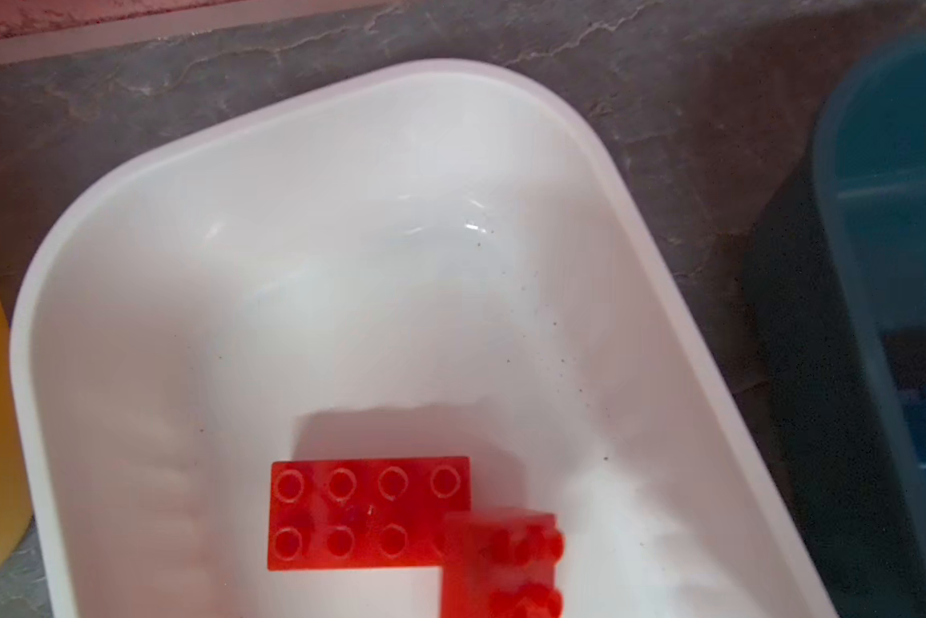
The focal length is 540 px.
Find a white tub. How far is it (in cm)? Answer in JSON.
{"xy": [192, 293], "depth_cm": 17.9}
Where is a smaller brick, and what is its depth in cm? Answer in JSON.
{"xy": [497, 600], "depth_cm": 14.6}
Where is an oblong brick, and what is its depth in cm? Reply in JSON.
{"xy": [367, 514], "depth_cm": 16.7}
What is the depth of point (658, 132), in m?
0.22
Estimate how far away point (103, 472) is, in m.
0.14
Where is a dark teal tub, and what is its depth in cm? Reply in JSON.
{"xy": [859, 167], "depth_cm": 19.8}
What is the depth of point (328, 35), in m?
0.24
